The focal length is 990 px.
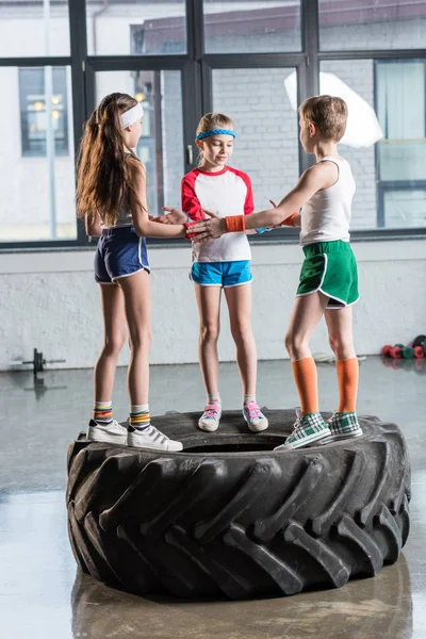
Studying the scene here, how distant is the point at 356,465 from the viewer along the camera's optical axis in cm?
272

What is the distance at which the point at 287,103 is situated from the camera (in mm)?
7691

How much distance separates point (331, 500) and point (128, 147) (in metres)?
1.32

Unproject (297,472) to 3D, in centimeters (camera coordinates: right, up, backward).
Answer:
(22, -41, -264)

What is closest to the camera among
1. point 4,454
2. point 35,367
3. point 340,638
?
point 340,638

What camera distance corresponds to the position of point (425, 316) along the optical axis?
25.5 feet

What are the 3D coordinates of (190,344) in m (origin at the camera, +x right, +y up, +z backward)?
(-0.17, -0.19, -7.57)

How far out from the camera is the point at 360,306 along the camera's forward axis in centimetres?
766

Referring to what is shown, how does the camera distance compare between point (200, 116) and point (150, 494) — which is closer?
point (150, 494)

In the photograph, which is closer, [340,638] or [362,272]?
[340,638]

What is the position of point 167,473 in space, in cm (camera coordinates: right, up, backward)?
(-12, -40, -261)

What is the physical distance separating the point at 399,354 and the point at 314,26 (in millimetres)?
2594

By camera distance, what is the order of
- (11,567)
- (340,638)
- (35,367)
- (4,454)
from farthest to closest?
(35,367) → (4,454) → (11,567) → (340,638)

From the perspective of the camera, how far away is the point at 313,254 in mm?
3109

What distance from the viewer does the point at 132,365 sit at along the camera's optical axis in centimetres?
312

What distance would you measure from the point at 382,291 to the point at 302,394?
471 cm

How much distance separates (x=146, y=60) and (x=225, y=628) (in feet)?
19.0

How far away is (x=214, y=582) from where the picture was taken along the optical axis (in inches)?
104

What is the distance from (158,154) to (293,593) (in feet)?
17.8

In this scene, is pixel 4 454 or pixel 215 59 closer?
pixel 4 454

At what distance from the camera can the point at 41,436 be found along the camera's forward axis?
16.4 ft

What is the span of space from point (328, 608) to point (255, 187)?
213 inches

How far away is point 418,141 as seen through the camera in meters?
7.88
